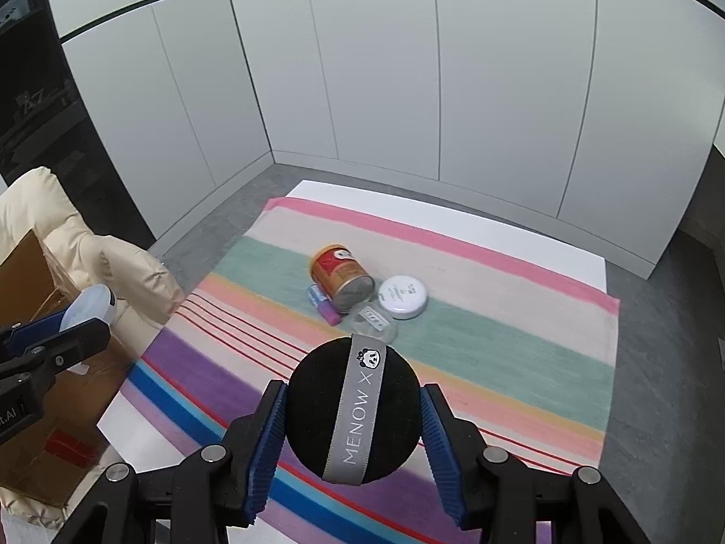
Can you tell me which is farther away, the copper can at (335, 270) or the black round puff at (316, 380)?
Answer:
the copper can
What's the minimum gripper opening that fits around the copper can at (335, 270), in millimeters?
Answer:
49 millimeters
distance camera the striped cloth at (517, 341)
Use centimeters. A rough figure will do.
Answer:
34 centimeters
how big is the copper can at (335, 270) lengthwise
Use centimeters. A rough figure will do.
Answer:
8 centimeters
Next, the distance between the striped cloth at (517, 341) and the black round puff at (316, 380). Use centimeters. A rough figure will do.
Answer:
30 centimeters
